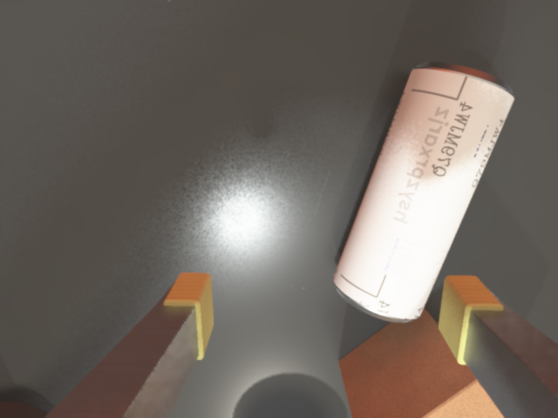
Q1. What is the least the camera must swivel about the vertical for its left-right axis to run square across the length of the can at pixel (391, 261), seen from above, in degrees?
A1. 19

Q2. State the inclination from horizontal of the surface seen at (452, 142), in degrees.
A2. 8

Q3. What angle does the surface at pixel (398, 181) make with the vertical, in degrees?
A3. 46

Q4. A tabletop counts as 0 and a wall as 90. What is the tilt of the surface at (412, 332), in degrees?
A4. 90

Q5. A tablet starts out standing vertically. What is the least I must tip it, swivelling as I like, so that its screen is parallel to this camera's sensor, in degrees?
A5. 77

